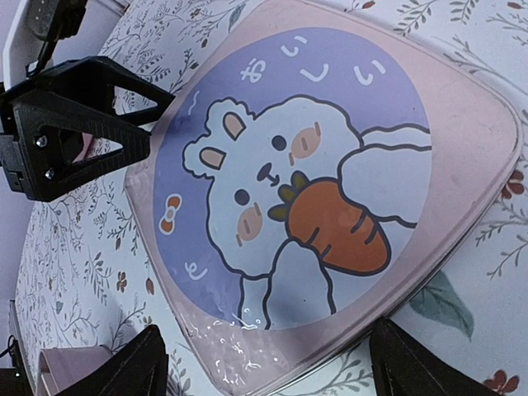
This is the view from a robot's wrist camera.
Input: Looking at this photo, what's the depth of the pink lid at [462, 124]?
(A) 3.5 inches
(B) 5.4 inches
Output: A
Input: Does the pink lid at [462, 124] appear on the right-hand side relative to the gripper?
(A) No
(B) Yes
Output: B
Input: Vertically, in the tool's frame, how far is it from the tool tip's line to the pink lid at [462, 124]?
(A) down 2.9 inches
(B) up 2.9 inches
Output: B
